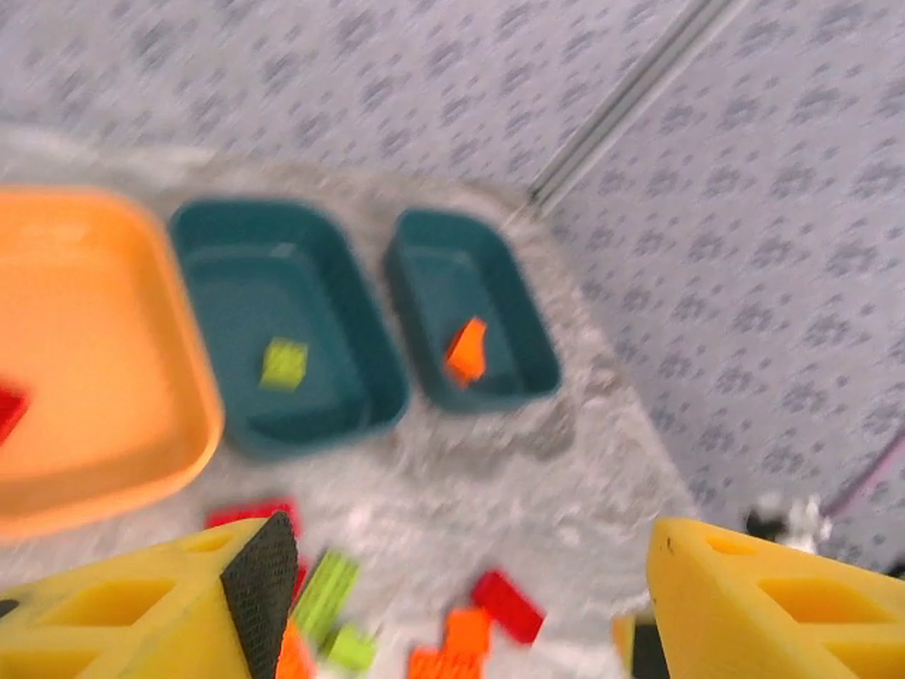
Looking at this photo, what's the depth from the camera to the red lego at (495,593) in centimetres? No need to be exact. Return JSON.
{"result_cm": 48}
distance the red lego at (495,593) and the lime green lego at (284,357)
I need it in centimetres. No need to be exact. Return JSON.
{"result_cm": 27}
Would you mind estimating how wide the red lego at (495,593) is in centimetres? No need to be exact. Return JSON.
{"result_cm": 3}
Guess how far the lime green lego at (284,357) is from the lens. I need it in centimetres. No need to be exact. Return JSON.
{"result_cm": 48}
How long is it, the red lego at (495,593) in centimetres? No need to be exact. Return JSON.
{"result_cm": 7}
